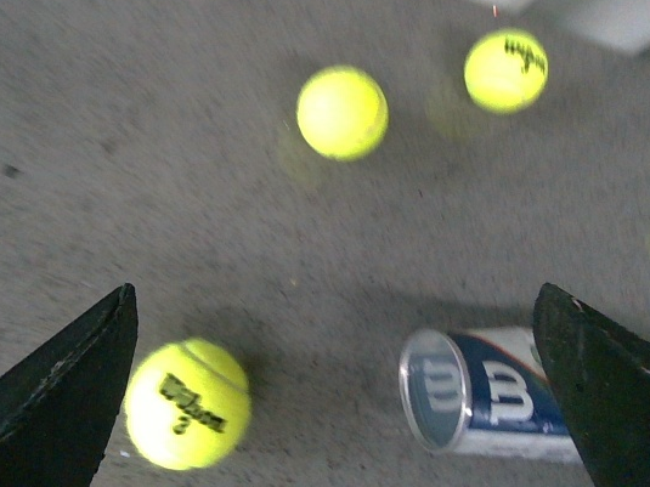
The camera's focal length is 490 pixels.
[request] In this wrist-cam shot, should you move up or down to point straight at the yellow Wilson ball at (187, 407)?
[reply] Going by the hand-eye camera, the hand must shift toward the yellow Wilson ball at (187, 407) down.
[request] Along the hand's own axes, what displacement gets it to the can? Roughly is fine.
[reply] I can touch the can with my fingertips by moving 106 mm to the right, 177 mm down and 115 mm forward.
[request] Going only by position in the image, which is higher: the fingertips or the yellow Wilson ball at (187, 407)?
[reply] The fingertips are higher in the image.
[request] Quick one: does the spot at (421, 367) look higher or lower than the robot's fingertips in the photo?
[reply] In the photo, the spot at (421, 367) appears lower than the robot's fingertips.
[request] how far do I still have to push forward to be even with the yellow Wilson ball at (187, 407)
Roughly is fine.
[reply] The forward offset of the yellow Wilson ball at (187, 407) from the gripper's fingertips along the gripper's pointing direction is 96 mm.
